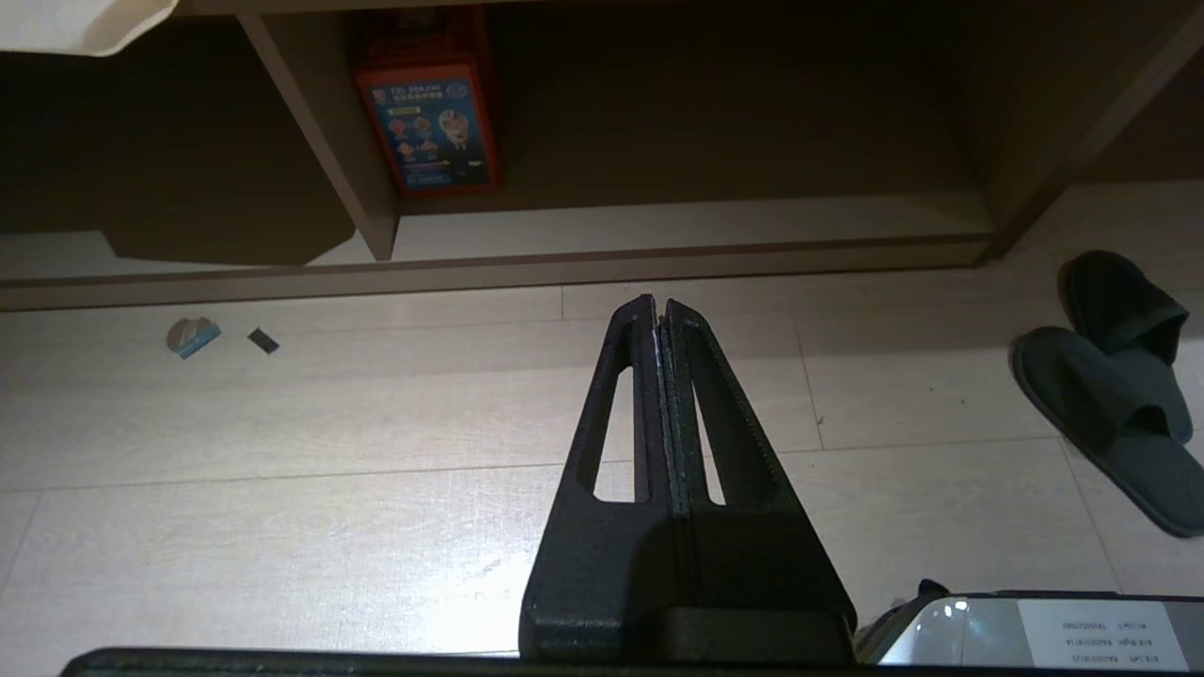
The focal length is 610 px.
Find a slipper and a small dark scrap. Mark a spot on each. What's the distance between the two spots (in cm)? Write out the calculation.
Slipper: at (1101, 410), depth ≈ 70.0 cm
Small dark scrap: at (261, 339), depth ≈ 82.0 cm
Gap in the image plane ≈ 104.1 cm
Depth gap = 82.0 − 70.0 = 12.0 cm
Straight-line distance = √(gap in the image plane² + depth gap²) = √(104.1² + 12.0²) = 104.8 cm
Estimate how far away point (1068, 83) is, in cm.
66.4
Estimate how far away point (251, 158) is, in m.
0.860
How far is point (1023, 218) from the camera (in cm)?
76.5
